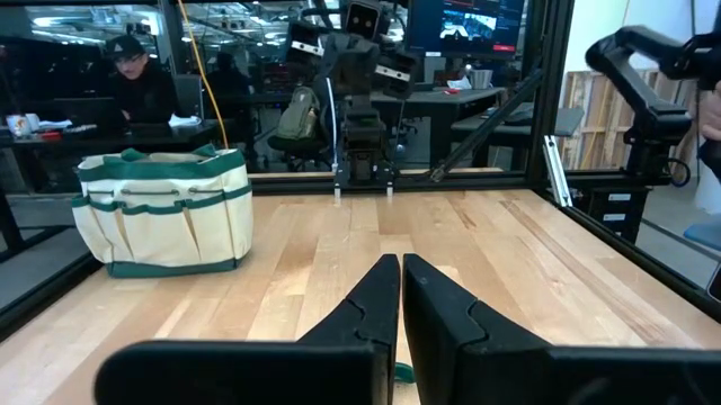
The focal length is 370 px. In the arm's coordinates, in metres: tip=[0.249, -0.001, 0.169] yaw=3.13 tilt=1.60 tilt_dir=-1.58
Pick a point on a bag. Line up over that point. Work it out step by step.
Bag: pixel (163, 204)
Going straight down, the gripper lands: below the picture
Gap right in the picture ~ -0.240 m
Gap up in the picture ~ 0.293 m
Picture right, in the arm's axes = (cos(yaw), sin(yaw)) = (cos(3.13), sin(3.13)) = (-1.000, 0.012)
Picture up, in the arm's axes = (-sin(yaw), cos(yaw)) = (-0.012, -1.000)
Move = gap right * picture right + gap up * picture up = -0.240 * (-1.000, 0.012) + 0.293 * (-0.012, -1.000) = (0.236, -0.296) m
New position = tip + move = (0.249, -0.001) + (0.236, -0.296) = (0.485, -0.297) m
Length of the move = sqrt(0.236**2 + (-0.296)**2) = 0.379 m
Lined up before the move (within 0.02 m)? 0.379 >= 0.02, so no
